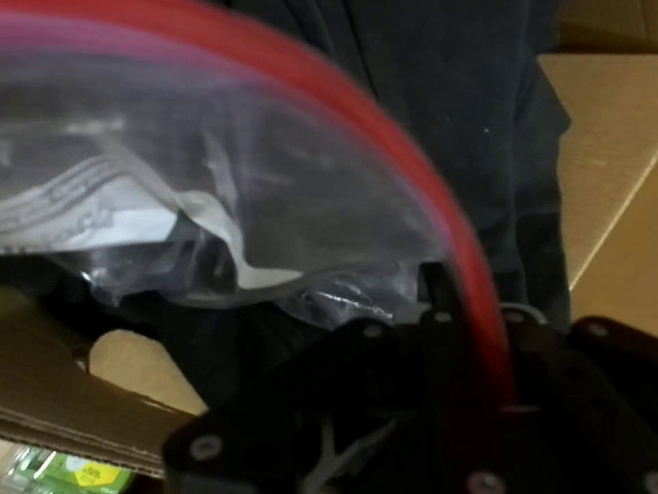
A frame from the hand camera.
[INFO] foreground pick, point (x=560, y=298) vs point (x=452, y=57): Point (x=452, y=57).
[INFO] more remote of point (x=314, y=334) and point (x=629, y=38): Point (x=629, y=38).
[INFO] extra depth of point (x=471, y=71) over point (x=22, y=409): 9.8 cm.
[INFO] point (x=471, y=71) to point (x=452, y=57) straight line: 1.3 cm.
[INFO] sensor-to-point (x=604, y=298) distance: 31.8 cm.
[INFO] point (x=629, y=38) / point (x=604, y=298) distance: 20.8 cm.
